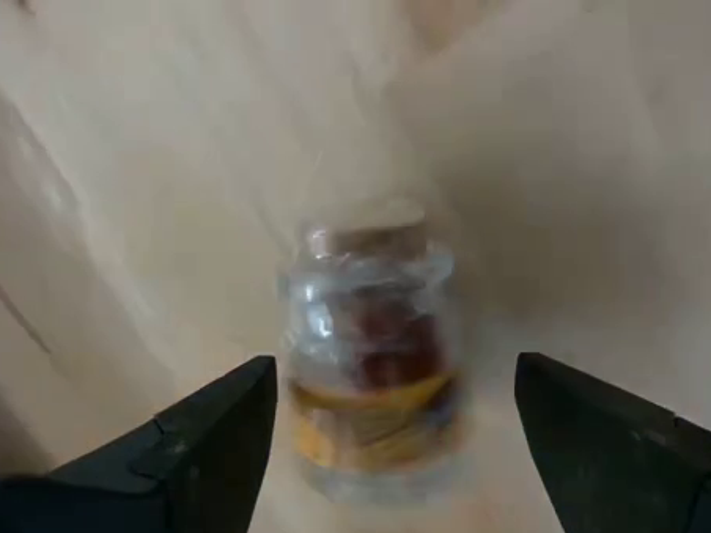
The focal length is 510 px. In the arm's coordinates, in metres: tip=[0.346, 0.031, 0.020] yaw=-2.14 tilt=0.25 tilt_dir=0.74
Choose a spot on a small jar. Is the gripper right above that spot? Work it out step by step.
Small jar: at (373, 352)
Where the gripper would land: (403, 370)
Offset right in the image ≈ -0.007 m
Offset up in the image ≈ 0.004 m
Image right, in the arm's axes = (cos(yaw), sin(yaw)) = (cos(-2.14), sin(-2.14)) = (-0.539, -0.842)
Image up, in the arm's axes = (-sin(yaw), cos(yaw)) = (0.842, -0.539)
Move = offset right × image right + offset up × image up = -0.007 × (-0.539, -0.842) + 0.004 × (0.842, -0.539) = (0.007, 0.004) m
Goal = tip + move = (0.346, 0.031) + (0.007, 0.004) = (0.353, 0.035) m
Length of the move = √(0.007² + 0.004²) = 0.008 m
Lined up (within 0.02 m)? 0.008 < 0.02, so yes
